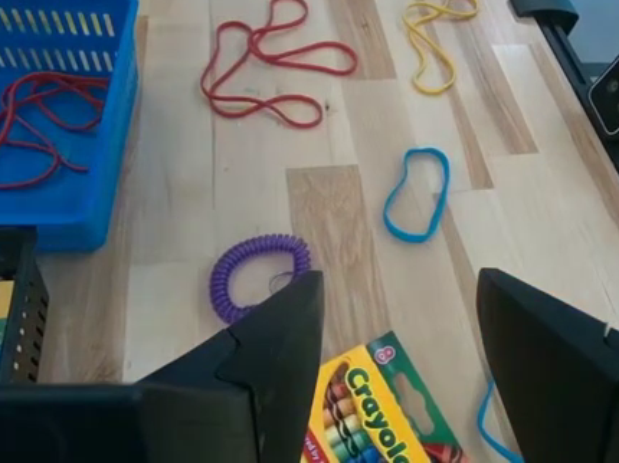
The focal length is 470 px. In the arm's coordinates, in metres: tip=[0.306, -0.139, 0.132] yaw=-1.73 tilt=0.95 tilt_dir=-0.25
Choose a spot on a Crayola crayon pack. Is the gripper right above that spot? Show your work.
Crayola crayon pack: at (366, 429)
Going straight down, the gripper lands at: (351, 406)
Gap right in the picture: about 0.008 m
Gap up in the picture: about -0.010 m
Picture right, in the arm's axes = (cos(yaw), sin(yaw)) = (cos(-1.73), sin(-1.73)) = (-0.159, -0.987)
Picture up, in the arm's axes = (-sin(yaw), cos(yaw)) = (0.987, -0.159)
Move = gap right * picture right + gap up * picture up = 0.008 * (-0.159, -0.987) + (-0.010) * (0.987, -0.159) = (-0.011, -0.006) m
New position = tip + move = (0.306, -0.139) + (-0.011, -0.006) = (0.295, -0.145) m
Length of the move = sqrt((-0.011)^2 + (-0.006)^2) = 0.013 m
Lined up (within 0.02 m)? 0.013 < 0.02, so yes
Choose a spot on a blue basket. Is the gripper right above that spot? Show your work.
Blue basket: at (23, 29)
Going straight down, the gripper lands at: (351, 406)
Gap right in the picture: about -0.202 m
Gap up in the picture: about 0.197 m
Picture right, in the arm's axes = (cos(yaw), sin(yaw)) = (cos(-1.73), sin(-1.73)) = (-0.159, -0.987)
Picture up, in the arm's axes = (-sin(yaw), cos(yaw)) = (0.987, -0.159)
Move = gap right * picture right + gap up * picture up = -0.202 * (-0.159, -0.987) + 0.197 * (0.987, -0.159) = (0.227, 0.168) m
New position = tip + move = (0.306, -0.139) + (0.227, 0.168) = (0.533, 0.029) m
Length of the move = sqrt(0.227^2 + 0.168^2) = 0.282 m
Lined up (within 0.02 m)? 0.282 >= 0.02, so no
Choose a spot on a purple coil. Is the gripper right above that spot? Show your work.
Purple coil: at (267, 245)
Going straight down, the gripper lands at: (351, 406)
Gap right in the picture: about -0.048 m
Gap up in the picture: about 0.083 m
Picture right, in the arm's axes = (cos(yaw), sin(yaw)) = (cos(-1.73), sin(-1.73)) = (-0.159, -0.987)
Picture up, in the arm's axes = (-sin(yaw), cos(yaw)) = (0.987, -0.159)
Move = gap right * picture right + gap up * picture up = -0.048 * (-0.159, -0.987) + 0.083 * (0.987, -0.159) = (0.090, 0.034) m
New position = tip + move = (0.306, -0.139) + (0.090, 0.034) = (0.396, -0.105) m
Length of the move = sqrt(0.090^2 + 0.034^2) = 0.096 m
Lined up (within 0.02 m)? 0.096 >= 0.02, so no
